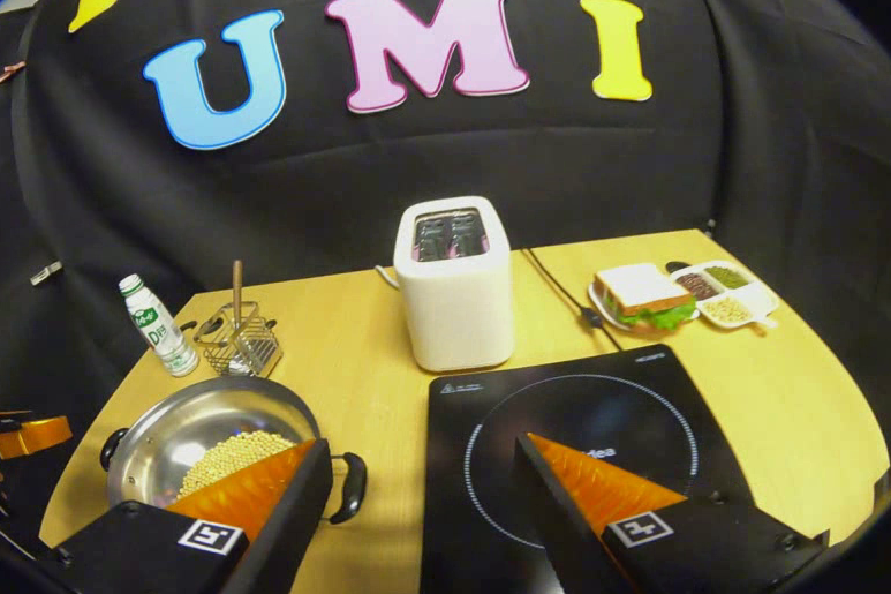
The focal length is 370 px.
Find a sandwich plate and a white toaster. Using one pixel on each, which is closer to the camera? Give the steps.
Sandwich plate: at (597, 301), depth ≈ 50.6 cm
White toaster: at (454, 272), depth ≈ 37.5 cm
Compare the depths: 37.5 < 50.6
Answer: white toaster
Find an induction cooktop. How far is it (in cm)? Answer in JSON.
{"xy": [613, 403], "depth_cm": 29.9}
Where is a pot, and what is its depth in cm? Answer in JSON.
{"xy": [228, 405], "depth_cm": 38.4}
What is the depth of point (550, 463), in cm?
11.5
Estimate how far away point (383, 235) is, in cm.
81.4
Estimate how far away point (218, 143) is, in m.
0.652
